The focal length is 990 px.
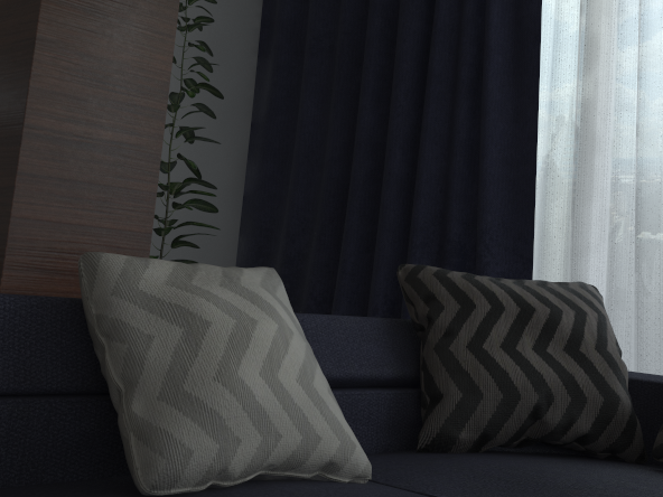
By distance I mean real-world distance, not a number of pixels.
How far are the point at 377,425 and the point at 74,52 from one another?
4.56ft

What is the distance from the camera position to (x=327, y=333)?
230cm

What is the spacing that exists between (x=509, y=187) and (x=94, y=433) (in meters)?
2.14

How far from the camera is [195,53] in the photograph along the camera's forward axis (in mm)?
4408

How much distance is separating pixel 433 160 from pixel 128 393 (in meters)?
2.34

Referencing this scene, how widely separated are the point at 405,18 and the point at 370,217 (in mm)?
827

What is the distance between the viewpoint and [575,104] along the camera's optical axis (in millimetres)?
3514

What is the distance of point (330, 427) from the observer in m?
1.84

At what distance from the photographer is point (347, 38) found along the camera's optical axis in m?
4.20

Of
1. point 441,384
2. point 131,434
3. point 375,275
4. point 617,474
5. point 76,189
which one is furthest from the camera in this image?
point 375,275

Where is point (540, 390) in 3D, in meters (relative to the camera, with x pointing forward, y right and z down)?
(2.33, 0.49, 0.33)

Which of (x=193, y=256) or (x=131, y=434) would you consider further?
(x=193, y=256)

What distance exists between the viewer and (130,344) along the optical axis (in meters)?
1.68

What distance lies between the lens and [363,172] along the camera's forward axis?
13.3 feet

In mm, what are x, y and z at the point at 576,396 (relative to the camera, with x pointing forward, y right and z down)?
(2354, 577, 348)

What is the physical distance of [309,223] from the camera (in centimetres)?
431

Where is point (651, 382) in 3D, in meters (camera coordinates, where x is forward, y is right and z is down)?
(2.49, 0.80, 0.33)

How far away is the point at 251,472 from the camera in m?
1.70

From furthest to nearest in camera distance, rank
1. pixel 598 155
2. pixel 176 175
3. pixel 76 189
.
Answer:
pixel 176 175, pixel 598 155, pixel 76 189

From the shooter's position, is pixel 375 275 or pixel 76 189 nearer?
pixel 76 189

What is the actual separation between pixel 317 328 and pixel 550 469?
598 millimetres

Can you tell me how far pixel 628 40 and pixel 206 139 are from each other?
1590 millimetres
